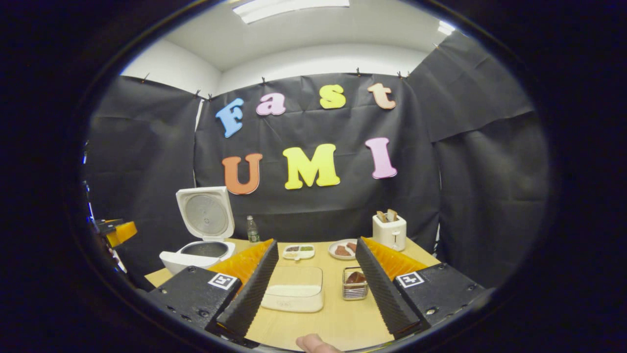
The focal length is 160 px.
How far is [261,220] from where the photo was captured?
3.228 ft

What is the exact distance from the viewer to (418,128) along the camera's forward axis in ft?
3.108

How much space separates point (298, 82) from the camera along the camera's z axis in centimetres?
106.0

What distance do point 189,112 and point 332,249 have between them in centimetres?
154.0

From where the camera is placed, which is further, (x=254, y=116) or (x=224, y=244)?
(x=254, y=116)

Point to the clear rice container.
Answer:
(293, 289)

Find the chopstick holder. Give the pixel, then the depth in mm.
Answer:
[355, 284], 317 mm

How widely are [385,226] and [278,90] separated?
4.202ft

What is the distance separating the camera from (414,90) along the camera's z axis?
0.957 meters

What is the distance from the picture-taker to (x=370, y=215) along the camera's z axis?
0.940 metres

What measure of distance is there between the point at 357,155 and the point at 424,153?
1.718 ft

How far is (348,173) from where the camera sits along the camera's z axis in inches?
38.73

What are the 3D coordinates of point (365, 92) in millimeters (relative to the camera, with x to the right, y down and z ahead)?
(402, -777, 1030)

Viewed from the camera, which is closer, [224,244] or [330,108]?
[224,244]

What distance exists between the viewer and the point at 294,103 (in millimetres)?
1055

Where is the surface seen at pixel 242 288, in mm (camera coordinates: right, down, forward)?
(-43, 74, 65)

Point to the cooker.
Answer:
[198, 252]

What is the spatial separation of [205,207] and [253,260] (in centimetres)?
53.8

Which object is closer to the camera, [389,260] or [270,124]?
[389,260]

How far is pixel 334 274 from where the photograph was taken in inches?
19.16
